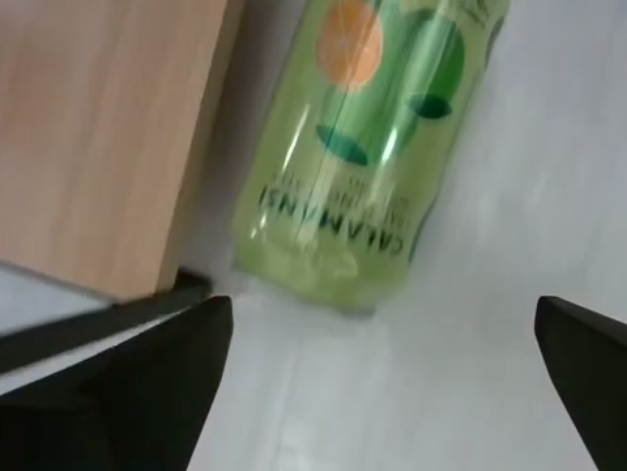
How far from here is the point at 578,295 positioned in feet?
0.524

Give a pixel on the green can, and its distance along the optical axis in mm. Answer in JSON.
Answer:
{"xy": [357, 144], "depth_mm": 119}

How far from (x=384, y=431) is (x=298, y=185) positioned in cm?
11.6

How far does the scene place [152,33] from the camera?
15.2 cm

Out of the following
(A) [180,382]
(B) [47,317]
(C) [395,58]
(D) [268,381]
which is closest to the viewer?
(A) [180,382]

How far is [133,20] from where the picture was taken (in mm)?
154

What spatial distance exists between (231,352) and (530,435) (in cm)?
13.0

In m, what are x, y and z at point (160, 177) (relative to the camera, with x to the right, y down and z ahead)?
(-0.053, -0.020, 0.150)

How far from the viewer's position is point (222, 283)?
193 millimetres

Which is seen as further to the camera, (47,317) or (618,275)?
(47,317)

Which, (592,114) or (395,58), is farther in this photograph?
(592,114)

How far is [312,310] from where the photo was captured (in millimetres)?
184

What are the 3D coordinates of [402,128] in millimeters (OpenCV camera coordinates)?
(26, -30, 119)

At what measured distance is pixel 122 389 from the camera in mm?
66

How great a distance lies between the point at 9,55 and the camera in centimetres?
16.5

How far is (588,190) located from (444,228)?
5.8 centimetres

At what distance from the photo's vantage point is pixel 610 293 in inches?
6.18

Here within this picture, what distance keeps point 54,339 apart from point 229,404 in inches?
3.91
